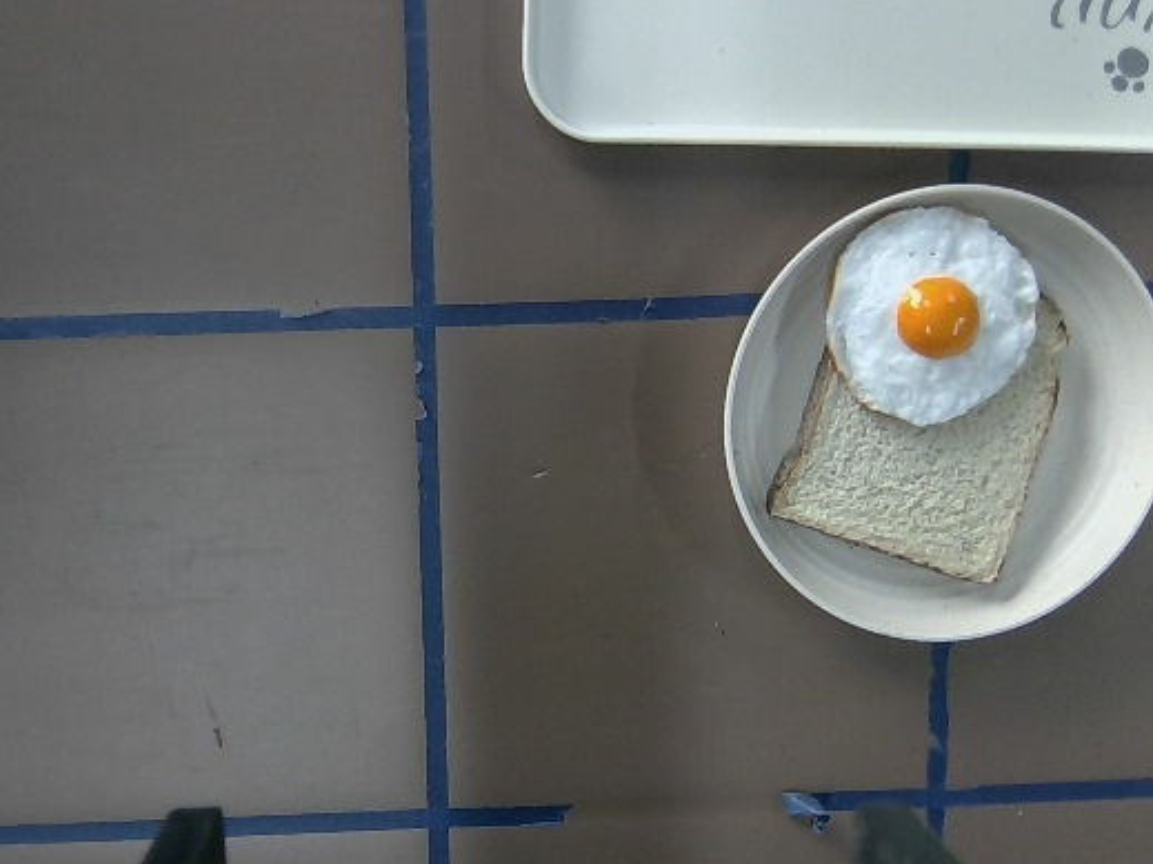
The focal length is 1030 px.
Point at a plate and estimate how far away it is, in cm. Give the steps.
Location: (1094, 483)
Edges: (939, 187), (939, 638)
Size in the image = 638 - 187 = 451 px
Actual size ~ 19.7 cm
Distance from the camera = focal length * actual size / size in the image = 1030 * 19.7 / 451 = 45.0 cm
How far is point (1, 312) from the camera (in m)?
0.461
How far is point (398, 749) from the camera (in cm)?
49.1
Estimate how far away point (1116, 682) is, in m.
0.494
